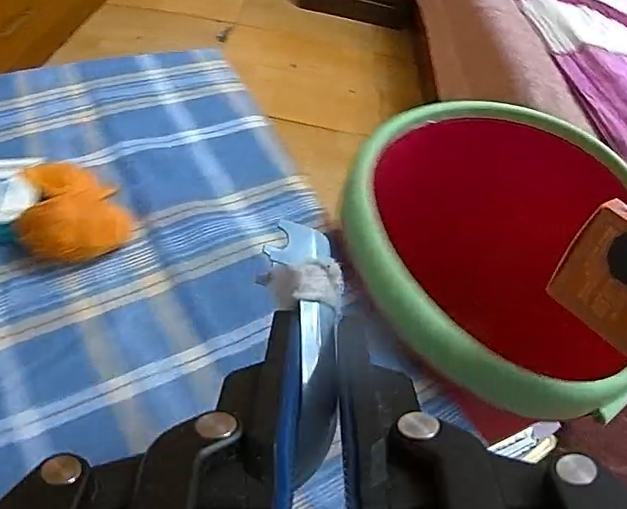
If you measured from the camera, would the point at (369, 387) or the point at (108, 244) be closer? point at (369, 387)
Which sits in front relative to the camera, the point at (0, 207) or the point at (282, 89)? point at (0, 207)
So how far away from us is the point at (140, 281) in this picture (inches)? A rough figure will do. 10
How far is the point at (307, 351) from me, looking through this camera (inches)? A rough figure will do. 4
At what distance from the camera does the point at (322, 54) appear (inches)? A rough figure will do. 61
Taking depth into account, what's the distance between the point at (322, 54) and the point at (108, 244) (inches)? A rough figure will do. 57
Next, the distance between the point at (140, 281) and the point at (369, 387). Measure in inches. A rough figure will do. 7
How long would a straight line from the point at (0, 207) to the point at (282, 89) be (inches)? A rough figure will do. 48
